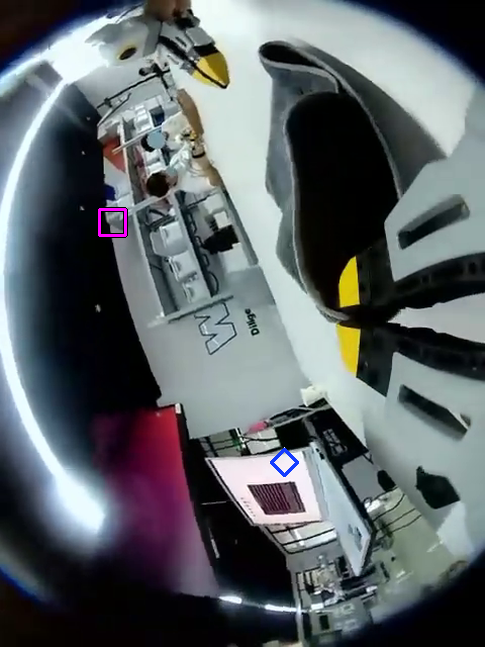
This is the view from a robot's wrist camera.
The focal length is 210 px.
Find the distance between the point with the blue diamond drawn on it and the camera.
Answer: 0.37 meters
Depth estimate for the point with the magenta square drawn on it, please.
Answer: 2.50 meters
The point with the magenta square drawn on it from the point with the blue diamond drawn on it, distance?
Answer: 3.39 meters
